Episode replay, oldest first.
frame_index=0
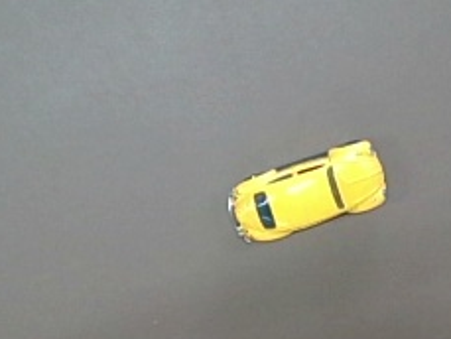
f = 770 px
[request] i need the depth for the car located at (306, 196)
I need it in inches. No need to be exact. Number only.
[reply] 20
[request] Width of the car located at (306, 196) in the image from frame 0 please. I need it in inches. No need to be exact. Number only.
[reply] 2
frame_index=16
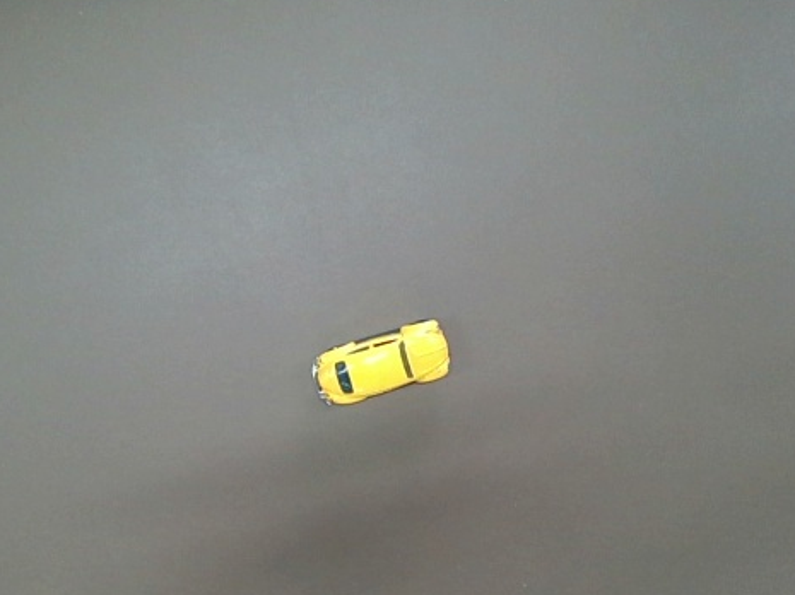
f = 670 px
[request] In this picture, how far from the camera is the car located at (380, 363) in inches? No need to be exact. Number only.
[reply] 20
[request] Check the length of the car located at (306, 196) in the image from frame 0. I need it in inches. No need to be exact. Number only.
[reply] 4
